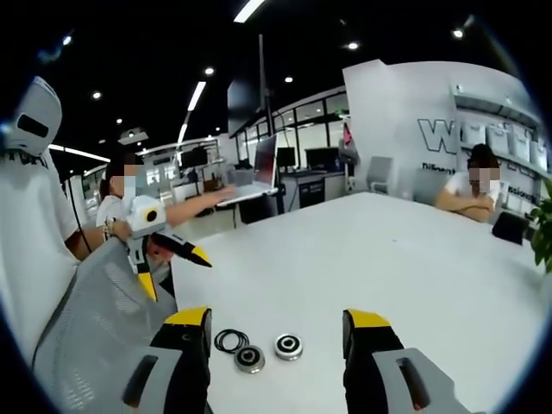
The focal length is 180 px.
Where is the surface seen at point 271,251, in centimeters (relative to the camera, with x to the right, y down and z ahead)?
(-1.8, 8.4, 51.3)

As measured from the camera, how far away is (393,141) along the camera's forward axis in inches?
75.05

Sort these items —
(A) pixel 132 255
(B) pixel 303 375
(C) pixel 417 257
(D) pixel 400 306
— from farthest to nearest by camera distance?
(C) pixel 417 257
(D) pixel 400 306
(A) pixel 132 255
(B) pixel 303 375

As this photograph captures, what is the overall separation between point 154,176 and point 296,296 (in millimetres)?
5561

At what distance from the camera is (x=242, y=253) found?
1.688 ft

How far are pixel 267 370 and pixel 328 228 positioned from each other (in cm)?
51.0

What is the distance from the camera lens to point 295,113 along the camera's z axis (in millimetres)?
3938

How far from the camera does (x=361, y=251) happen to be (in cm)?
45.8

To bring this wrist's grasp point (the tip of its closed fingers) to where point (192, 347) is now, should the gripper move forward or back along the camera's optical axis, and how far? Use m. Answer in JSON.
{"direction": "back", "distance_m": 0.064}

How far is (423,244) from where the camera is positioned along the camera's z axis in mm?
432

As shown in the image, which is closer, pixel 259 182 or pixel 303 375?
pixel 303 375

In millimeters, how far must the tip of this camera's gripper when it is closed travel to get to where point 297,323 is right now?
181

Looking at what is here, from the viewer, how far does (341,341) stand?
22.0 centimetres

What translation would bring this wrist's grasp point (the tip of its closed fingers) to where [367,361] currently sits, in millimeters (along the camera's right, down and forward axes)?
(32, -6, -76)

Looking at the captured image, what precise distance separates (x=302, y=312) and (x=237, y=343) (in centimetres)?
12.3

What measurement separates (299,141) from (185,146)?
11.496ft

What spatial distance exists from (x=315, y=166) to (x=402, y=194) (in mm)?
1533

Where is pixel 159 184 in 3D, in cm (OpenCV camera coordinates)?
(-343.6, -108.9, 441.2)

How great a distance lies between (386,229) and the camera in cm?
56.1

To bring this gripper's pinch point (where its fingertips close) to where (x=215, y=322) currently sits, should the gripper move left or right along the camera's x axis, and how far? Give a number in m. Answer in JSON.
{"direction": "left", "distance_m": 0.115}

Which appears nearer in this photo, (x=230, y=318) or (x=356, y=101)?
(x=230, y=318)

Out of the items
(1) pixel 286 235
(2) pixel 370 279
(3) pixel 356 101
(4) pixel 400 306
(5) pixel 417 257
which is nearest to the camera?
(4) pixel 400 306

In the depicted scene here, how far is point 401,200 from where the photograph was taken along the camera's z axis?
2.928ft

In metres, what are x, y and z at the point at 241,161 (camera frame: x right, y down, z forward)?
(-1.120, -1.835, 5.298)

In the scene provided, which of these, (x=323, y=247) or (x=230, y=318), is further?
(x=323, y=247)

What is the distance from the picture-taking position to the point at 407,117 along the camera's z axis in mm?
1635

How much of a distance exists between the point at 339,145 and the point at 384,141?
2.334ft
